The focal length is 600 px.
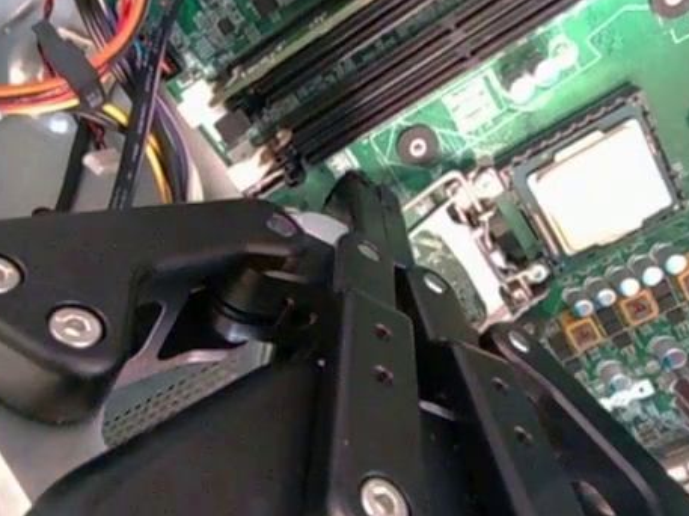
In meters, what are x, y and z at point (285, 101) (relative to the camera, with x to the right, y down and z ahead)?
(-0.016, -0.043, 0.163)

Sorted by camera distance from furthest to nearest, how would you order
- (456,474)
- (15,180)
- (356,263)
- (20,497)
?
(15,180) → (356,263) → (456,474) → (20,497)

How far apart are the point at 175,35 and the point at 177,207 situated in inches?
3.05

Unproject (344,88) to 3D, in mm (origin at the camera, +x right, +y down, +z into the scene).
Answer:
(0, -46, 161)

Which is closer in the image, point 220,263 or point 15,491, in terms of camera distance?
point 15,491

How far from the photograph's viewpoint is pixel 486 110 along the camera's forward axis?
17.0cm

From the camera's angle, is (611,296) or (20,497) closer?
(20,497)

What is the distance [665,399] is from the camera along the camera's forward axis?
222 millimetres

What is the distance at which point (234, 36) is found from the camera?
0.520 ft

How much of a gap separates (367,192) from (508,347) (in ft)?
0.18

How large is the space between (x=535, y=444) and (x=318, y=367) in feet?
0.11

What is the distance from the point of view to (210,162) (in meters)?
0.19

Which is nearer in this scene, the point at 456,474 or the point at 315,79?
the point at 456,474

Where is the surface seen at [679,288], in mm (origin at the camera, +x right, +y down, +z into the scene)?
(106, 10, 193)

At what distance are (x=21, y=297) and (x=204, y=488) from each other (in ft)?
0.10

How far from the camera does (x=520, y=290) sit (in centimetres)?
19.4

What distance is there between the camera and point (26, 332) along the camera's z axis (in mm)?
66

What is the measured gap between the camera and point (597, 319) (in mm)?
203

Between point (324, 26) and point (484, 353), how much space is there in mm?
79

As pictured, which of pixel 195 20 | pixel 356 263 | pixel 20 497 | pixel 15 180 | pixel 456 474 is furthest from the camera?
pixel 15 180

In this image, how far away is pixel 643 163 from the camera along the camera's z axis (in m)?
0.17

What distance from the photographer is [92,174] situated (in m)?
0.19

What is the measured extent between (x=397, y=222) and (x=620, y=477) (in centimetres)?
7.4
